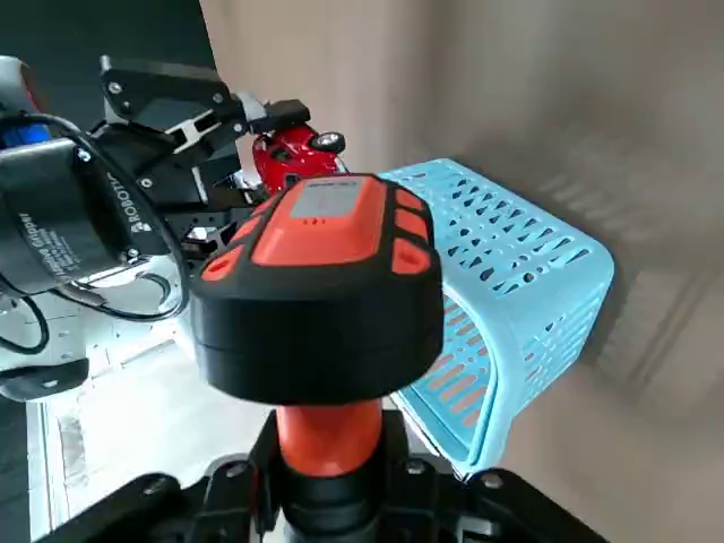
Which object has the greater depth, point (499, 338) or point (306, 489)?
In terms of distance to the camera, between point (499, 338) and point (306, 489) the larger belongs to point (499, 338).

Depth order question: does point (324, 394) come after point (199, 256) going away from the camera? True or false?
false

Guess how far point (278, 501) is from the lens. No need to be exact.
The estimated depth of point (278, 501) from the camera is 0.12 m.

